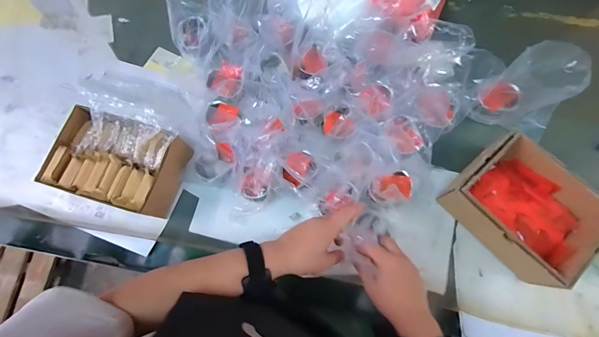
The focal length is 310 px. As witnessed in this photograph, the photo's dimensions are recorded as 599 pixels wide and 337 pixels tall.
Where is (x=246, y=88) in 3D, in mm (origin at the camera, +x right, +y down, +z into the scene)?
(-100, -149, 577)

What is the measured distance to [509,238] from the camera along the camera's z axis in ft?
1.475

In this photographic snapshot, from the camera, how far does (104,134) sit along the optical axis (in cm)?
51.6

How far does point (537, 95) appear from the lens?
20.26 inches

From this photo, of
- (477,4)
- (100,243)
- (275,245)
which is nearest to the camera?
(275,245)

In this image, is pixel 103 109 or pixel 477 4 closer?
pixel 103 109

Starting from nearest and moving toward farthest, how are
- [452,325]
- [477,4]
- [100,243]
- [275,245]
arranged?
[275,245]
[452,325]
[100,243]
[477,4]

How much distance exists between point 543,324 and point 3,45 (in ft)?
3.795

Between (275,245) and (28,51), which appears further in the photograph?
(28,51)

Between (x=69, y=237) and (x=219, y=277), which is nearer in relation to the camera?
(x=219, y=277)

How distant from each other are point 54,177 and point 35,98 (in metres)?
0.257

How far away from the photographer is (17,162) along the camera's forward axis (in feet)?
2.021

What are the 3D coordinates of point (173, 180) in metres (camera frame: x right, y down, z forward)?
(-0.223, 0.022, 0.546)

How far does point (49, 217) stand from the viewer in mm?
576

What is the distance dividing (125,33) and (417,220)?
0.717 meters

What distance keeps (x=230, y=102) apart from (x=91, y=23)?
39.6 cm

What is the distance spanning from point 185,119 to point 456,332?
595 mm

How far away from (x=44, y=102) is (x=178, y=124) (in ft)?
0.982

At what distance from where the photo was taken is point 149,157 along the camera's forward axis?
1.680 feet

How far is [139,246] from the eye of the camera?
0.531m

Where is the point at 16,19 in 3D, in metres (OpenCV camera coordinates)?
(-0.604, -0.316, 0.655)

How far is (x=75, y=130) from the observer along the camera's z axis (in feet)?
1.751

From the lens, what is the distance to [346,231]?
1.613ft
